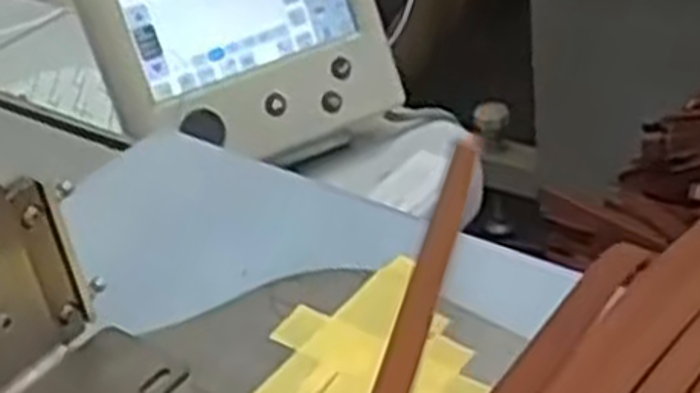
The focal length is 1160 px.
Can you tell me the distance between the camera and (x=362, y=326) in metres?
0.518

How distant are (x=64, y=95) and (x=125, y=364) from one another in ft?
1.894

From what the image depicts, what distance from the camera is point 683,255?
53.6 centimetres

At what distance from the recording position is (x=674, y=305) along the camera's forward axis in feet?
1.631

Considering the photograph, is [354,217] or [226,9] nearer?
[354,217]

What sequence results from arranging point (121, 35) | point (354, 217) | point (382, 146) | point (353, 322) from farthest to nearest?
point (382, 146) > point (121, 35) > point (354, 217) > point (353, 322)

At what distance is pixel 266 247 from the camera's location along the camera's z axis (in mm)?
603

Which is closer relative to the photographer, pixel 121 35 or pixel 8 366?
pixel 8 366

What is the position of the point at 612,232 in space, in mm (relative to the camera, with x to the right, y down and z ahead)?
(232, 32, 1022)

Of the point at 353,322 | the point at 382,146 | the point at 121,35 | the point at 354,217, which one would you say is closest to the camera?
the point at 353,322

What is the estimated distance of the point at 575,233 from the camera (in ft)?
3.439

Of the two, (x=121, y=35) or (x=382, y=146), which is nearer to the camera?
(x=121, y=35)

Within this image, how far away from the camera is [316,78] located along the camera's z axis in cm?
81.3

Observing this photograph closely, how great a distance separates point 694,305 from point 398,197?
12.91 inches

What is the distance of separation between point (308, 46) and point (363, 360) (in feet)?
1.209

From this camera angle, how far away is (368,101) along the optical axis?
83.3 cm

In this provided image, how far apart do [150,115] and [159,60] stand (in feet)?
0.122

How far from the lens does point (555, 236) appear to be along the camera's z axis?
107.1 cm

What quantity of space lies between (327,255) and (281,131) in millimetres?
222

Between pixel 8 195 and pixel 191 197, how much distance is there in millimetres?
175

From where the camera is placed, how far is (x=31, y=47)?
1100 millimetres

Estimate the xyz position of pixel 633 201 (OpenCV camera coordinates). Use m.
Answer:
(0.264, 0.005, 1.077)

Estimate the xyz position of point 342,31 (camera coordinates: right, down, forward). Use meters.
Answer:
(-0.005, -0.117, 0.828)
